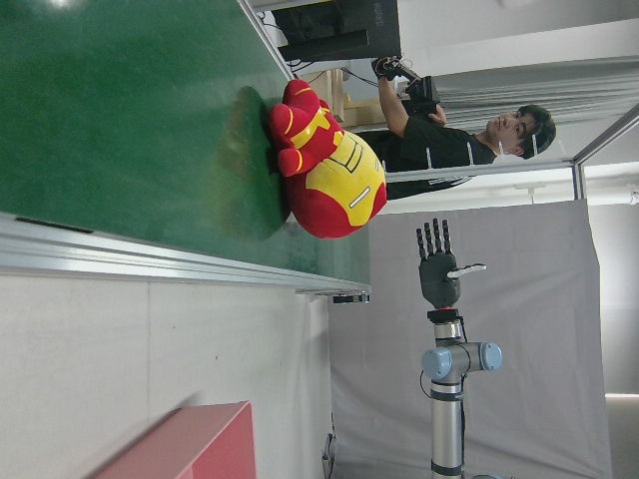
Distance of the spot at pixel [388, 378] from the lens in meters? 1.652 m.
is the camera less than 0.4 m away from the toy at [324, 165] No.
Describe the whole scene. The image is rotated sideways and shows an indoor workspace with a green table holding a red and yellow plush toy. A person in a black shirt is in the background, and a robotic arm with a black hand is in front of a grey cloth backdrop. Part of a pinkish-red object is visible near the edge of the view.
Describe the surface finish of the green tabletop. The green tabletop is glossy, with a visible reflection on it.
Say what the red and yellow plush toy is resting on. The plush toy is resting on a shiny green tabletop.
